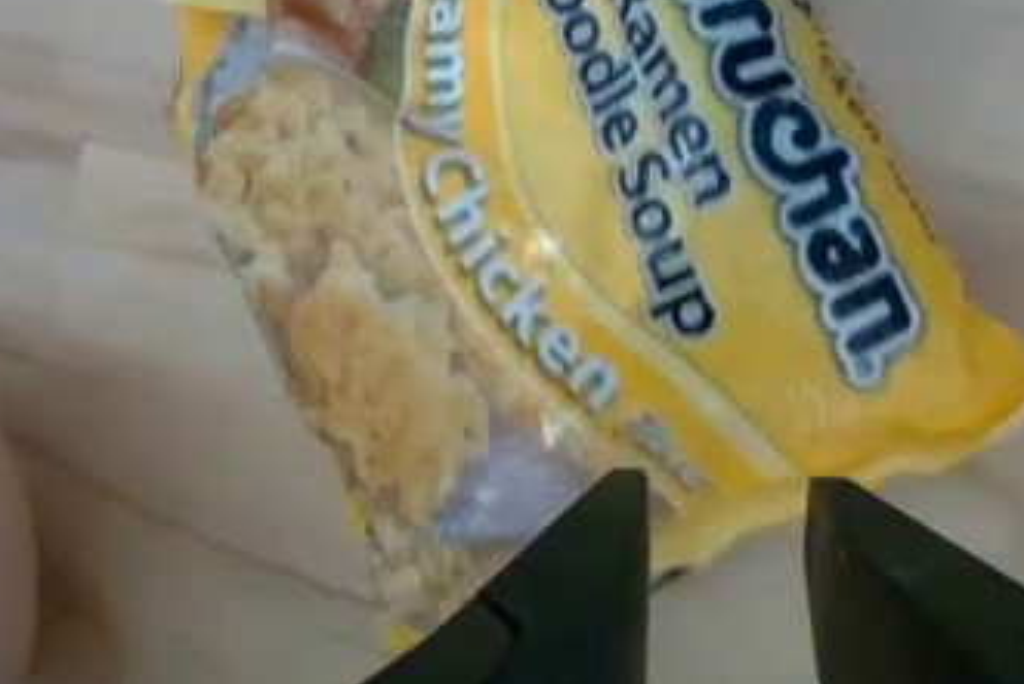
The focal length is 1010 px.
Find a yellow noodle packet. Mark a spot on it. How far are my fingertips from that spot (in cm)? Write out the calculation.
Where the fingertips would meet: pixel (736, 515), depth ~ 10.9 cm
Yellow noodle packet: pixel (580, 236), depth ~ 14.6 cm
Forward = object depth - fingertip depth = 14.6 - 10.9 = 3.7 cm
Right of the fingertips ~ -1.9 cm
Down from the fingertips ~ -3.4 cm
Straight-line distance = sqrt(forward**2 + right**2 + down**2) = sqrt(3.7**2 + (-1.9)**2 + (-3.4)**2) = 5.4 cm
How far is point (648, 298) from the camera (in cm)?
14.3
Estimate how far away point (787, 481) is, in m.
0.156
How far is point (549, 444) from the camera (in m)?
0.150
